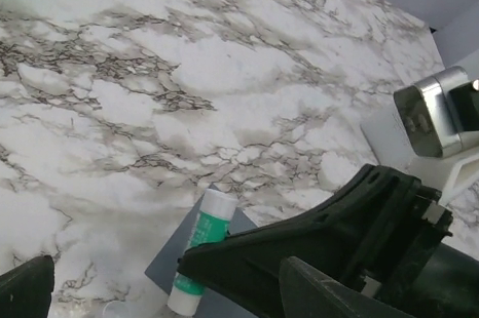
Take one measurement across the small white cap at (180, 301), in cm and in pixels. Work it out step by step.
Real span ≈ 1.8 cm
Opposite edges: (168, 297), (196, 307)
Span in pixels = √((196 − 168)² + (307 − 297)²) = 30 px
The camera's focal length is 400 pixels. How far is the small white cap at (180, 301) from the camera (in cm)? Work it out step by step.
Depth = focal length × real span ÷ span in pixels = 400 × 1.8 ÷ 30 = 24.0 cm
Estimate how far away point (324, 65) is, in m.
0.53
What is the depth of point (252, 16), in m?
0.49
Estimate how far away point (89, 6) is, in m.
0.37
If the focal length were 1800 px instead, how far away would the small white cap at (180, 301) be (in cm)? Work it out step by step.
Depth = focal length × real span ÷ span in pixels = 1800 × 1.8 ÷ 30 = 108.0 cm
